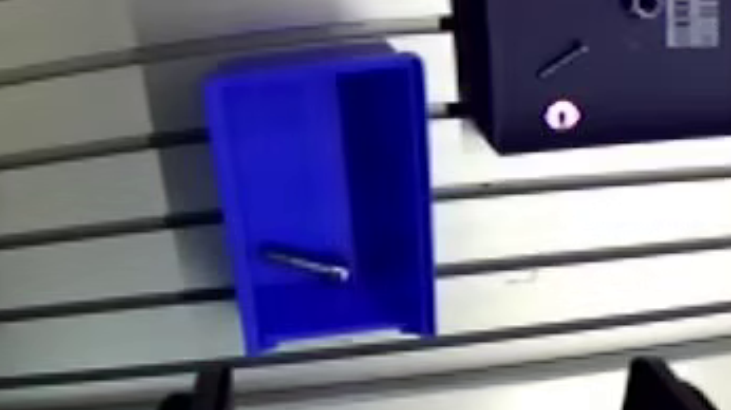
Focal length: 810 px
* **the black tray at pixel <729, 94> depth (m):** 0.466
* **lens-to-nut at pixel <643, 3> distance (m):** 0.439
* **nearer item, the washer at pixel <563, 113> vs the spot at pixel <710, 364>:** washer at pixel <563, 113>
